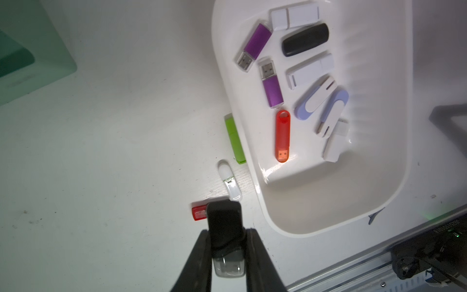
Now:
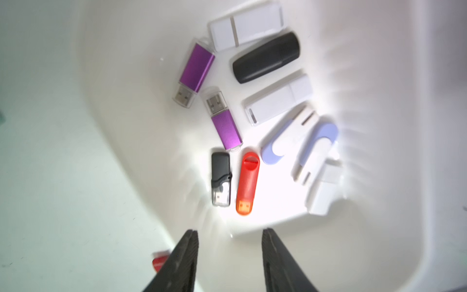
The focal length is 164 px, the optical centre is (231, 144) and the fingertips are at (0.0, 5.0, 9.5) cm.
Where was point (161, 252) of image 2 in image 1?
[199, 201]
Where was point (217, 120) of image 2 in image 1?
[266, 83]
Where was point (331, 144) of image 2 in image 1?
[344, 105]
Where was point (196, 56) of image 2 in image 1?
[259, 32]
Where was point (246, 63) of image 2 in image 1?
[293, 41]
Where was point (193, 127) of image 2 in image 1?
[248, 88]
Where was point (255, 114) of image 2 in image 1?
[295, 79]
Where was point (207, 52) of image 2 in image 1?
[267, 30]
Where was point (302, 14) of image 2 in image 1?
[331, 13]
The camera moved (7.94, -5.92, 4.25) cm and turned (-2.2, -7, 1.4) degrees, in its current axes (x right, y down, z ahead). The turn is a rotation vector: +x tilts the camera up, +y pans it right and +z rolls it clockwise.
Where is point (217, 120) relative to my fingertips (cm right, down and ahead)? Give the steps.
In image 1: (266, 83)
Lens distortion: small
Corrected for the turn = (266, 83) rotated by (2.2, 7, -1.4) degrees = (287, 72)
Shift in x = 287 - 217 = 70 px
Pixels from centre = 287 - 231 = 56 px
Depth = (focal length * move right - pixels from centre * move ahead) / shift = (164 * 7.94 - 56 * 4.25) / 70 = (1302.16 - 238) / 70 = 1064.16 / 70 = 15.2 cm
Right of the camera = (x - centre x) * depth / focal length = (217 - 231) * 15.2 / 164 = -1.3 cm
Down from the camera = (y - centre y) * depth / focal length = (120 - 144) * 15.2 / 164 = -2.2 cm
Offset = (right, down, depth) - fingertips = (-1.3, -2.2, 15.2) - (0.0, 5.0, 9.5) = (-1.3, -7.2, 5.7) cm
Between the fingers? no
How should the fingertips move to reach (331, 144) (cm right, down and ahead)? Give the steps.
In image 1: (344, 105)
Lens distortion: small
Corrected for the turn = (344, 105) rotated by (2.2, 7, -1.4) degrees = (377, 91)
Shift in y = 91 - 144 = -53 px
Pixels from centre = 91 - 144 = -53 px
Depth = (focal length * move down - pixels from centre * move ahead) / shift = (164 * (-5.92) - (-53) * 4.25) / (-53) = (-970.88 - (-225.25)) / (-53) = -745.63 / (-53) = 14.1 cm
Right of the camera = (x - centre x) * depth / focal length = (331 - 231) * 14.1 / 164 = 8.6 cm
Down from the camera = (y - centre y) * depth / focal length = (144 - 144) * 14.1 / 164 = 0.0 cm
Offset = (right, down, depth) - fingertips = (8.6, 0.0, 14.1) - (0.0, 5.0, 9.5) = (8.6, -5.0, 4.6) cm
Between the fingers? no
